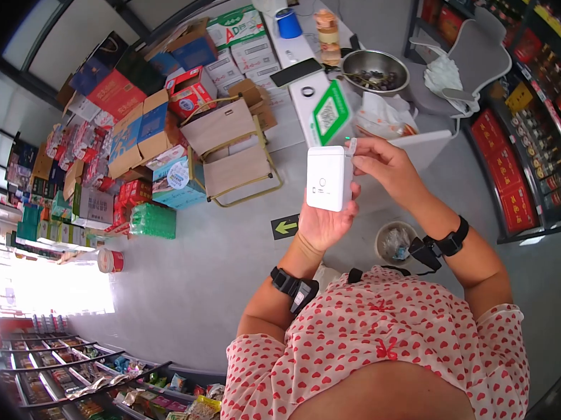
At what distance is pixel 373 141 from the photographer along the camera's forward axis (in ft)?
0.927

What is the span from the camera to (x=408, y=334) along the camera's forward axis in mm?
186

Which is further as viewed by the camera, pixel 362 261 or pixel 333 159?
pixel 362 261

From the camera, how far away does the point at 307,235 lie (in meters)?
0.382

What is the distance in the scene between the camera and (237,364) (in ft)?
0.840

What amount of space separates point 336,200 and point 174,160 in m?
1.312

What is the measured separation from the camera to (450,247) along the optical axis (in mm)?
257

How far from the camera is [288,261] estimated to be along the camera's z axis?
393 millimetres

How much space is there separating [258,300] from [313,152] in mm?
281

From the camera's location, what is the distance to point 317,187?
0.338 metres

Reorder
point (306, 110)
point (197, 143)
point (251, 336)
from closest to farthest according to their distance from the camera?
point (251, 336) → point (306, 110) → point (197, 143)

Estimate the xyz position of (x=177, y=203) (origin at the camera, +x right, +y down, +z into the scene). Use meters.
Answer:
(-0.748, -0.055, 1.471)

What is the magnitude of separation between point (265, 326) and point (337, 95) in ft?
1.505

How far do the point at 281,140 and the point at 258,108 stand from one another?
11.56 inches

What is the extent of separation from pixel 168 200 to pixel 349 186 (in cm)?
140.8

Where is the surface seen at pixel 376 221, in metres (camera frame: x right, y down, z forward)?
(0.617, 0.071, 1.307)

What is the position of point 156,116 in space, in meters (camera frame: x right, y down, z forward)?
(-0.708, -0.533, 1.008)

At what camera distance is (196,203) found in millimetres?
1503

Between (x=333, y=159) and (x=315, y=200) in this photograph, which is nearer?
(x=333, y=159)

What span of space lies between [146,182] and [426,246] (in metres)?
1.652

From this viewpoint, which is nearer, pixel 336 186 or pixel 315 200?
pixel 336 186

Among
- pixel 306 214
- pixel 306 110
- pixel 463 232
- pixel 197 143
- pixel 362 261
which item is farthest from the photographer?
pixel 197 143

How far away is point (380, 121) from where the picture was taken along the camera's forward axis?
56.7 cm
